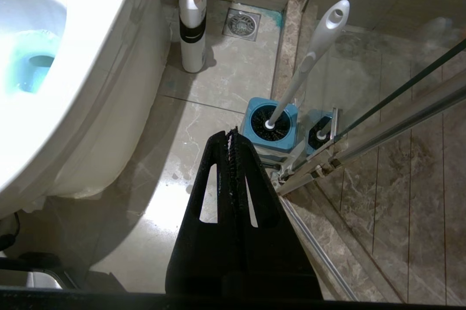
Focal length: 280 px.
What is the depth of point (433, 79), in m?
0.209
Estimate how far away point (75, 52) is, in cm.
31.4
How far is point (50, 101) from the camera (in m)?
0.296
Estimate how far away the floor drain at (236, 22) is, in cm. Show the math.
True size ≈ 9.9 cm
Opposite edges: (225, 20), (258, 28)
Size in pixels = √((258 − 225)² + (28 − 20)²) = 34 px
Depth = focal length × true size ÷ size in pixels = 280 × 9.9 ÷ 34 = 81.5 cm
